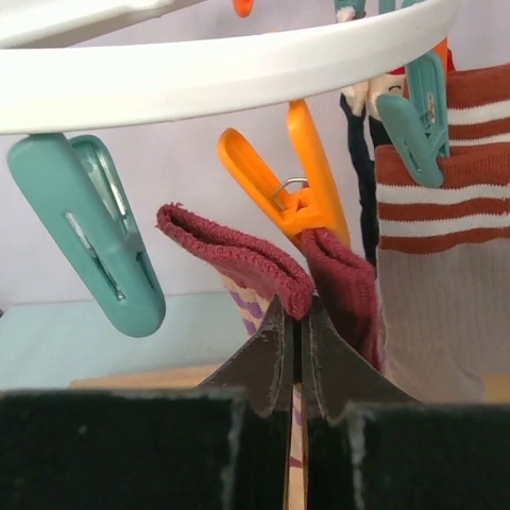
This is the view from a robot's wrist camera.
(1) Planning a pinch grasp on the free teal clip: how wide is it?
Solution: 20 millimeters
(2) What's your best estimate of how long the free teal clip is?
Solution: 58 millimeters
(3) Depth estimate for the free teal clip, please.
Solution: 116 millimeters
